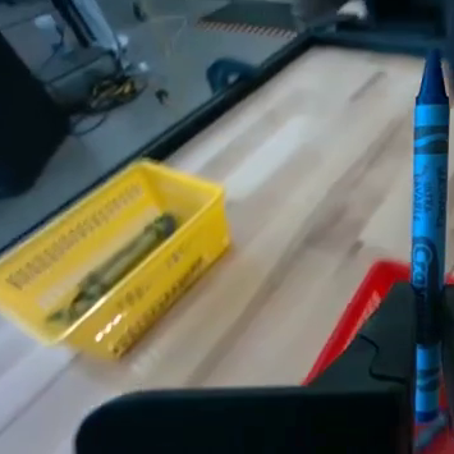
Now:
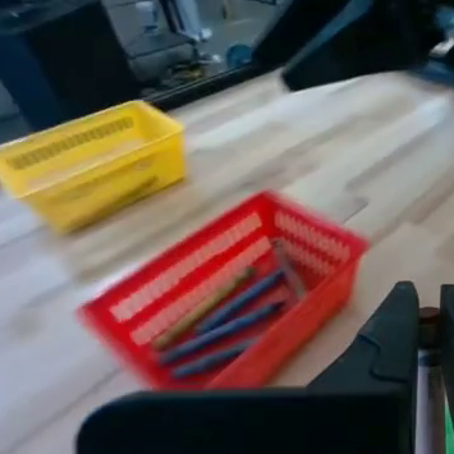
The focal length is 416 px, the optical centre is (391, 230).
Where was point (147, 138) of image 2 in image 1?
[162, 203]
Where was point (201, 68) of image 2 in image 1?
[130, 81]
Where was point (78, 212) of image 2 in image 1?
[124, 330]
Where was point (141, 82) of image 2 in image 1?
[66, 109]
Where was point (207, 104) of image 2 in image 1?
[209, 140]
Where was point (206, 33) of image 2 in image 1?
[123, 40]
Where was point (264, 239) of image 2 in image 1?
hidden
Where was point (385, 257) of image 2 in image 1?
out of view
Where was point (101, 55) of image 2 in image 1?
[13, 88]
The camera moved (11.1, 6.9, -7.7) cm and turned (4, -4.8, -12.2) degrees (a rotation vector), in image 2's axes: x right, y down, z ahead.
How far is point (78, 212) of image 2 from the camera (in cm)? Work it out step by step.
Same point in image 1: (124, 330)
Lens distortion: small
Without the rotation = (124, 330) rotated by (-4, 4.8, 12.2) degrees = (150, 302)
Disparity in y = 302 - 212 = 90 px
Pixels from centre = 302 - 230 = 72 px
Depth = (focal length * move down - pixels from centre * move ahead) / disparity = (416 * 6.9 - 72 * (-7.7)) / 90 = (2870.4 - (-554.4)) / 90 = 3424.8 / 90 = 38.1 cm
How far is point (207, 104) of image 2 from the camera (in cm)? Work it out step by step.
Same point in image 1: (209, 140)
Lens distortion: small
Without the rotation = (209, 140) rotated by (-4, 4.8, 12.2) degrees = (270, 141)
Disparity in x = 270 - 207 = 63 px
Pixels from centre = 270 - 391 = -121 px
Depth = (focal length * move right - pixels from centre * move ahead) / disparity = (416 * 11.1 - (-121) * (-7.7)) / 63 = (4617.6 - 931.7) / 63 = 3685.9 / 63 = 58.5 cm
